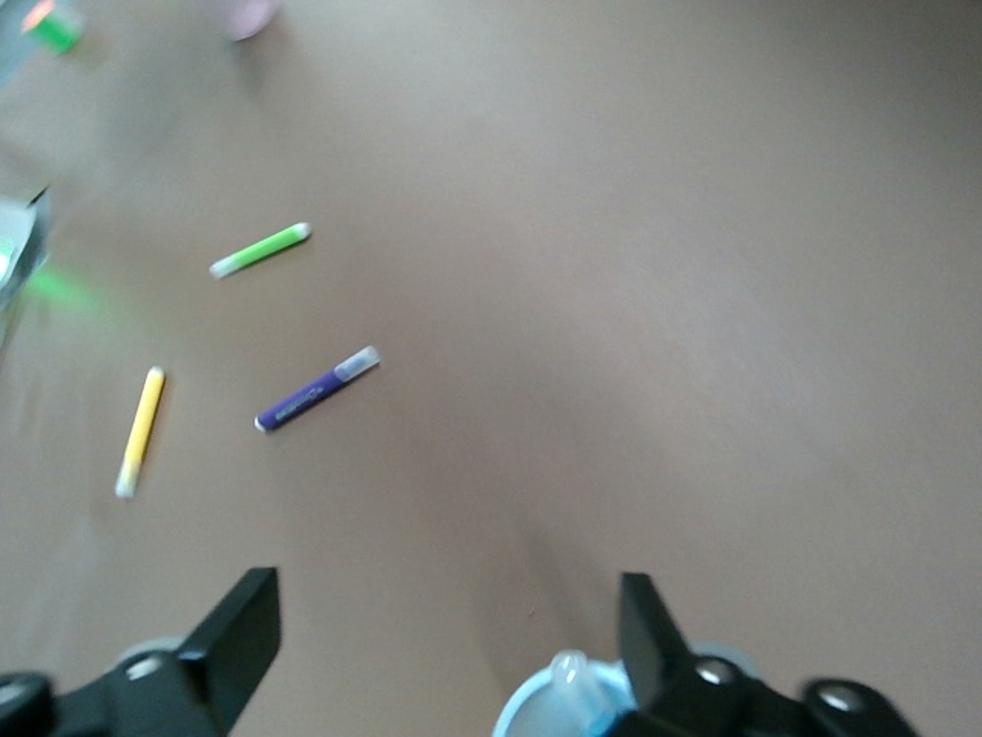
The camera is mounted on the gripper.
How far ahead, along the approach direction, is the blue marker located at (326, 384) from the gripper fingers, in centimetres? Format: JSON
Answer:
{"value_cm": 33.5}
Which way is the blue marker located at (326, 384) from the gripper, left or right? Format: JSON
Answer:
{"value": "left"}
